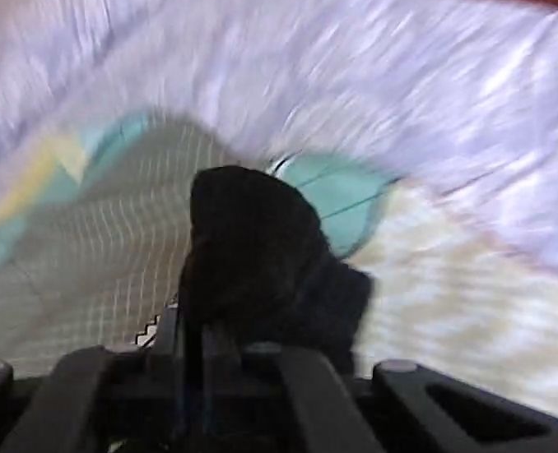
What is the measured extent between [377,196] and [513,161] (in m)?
0.08

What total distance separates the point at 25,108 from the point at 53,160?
16.5 centimetres

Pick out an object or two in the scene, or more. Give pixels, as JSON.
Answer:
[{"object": "black pants", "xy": [262, 240]}]

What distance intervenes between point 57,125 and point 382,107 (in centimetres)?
36.6

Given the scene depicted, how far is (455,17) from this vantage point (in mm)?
385

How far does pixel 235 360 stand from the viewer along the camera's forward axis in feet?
0.34

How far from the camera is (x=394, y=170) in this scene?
0.34 meters

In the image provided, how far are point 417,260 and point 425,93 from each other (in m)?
0.12

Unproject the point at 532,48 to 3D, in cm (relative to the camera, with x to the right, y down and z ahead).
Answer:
(15.3, -10.1, 33.3)

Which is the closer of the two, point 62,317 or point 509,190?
point 509,190

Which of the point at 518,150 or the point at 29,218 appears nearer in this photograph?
the point at 518,150

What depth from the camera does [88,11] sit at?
74.9cm

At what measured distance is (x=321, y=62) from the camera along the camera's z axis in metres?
0.42

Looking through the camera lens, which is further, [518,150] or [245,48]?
[245,48]

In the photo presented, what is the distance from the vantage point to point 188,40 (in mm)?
562

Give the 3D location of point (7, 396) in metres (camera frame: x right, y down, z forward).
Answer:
(-0.038, 0.025, 0.081)

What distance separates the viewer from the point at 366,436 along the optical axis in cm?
7.3

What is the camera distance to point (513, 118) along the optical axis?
0.31 meters
